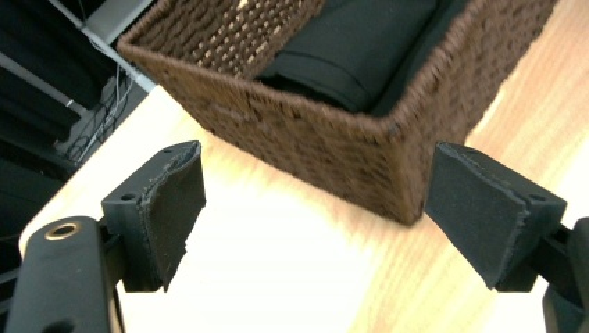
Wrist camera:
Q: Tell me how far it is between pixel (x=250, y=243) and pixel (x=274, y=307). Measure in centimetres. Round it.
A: That's roughly 6 centimetres.
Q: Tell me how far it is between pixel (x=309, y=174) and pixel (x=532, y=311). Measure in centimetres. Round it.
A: That's roughly 16 centimetres.
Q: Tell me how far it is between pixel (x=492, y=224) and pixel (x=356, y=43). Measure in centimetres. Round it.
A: That's roughly 20 centimetres.
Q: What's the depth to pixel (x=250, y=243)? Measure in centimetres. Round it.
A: It's 26 centimetres away.
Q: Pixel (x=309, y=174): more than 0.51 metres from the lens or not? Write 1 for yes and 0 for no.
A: 0
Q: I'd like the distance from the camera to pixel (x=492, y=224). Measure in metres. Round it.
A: 0.08 metres.
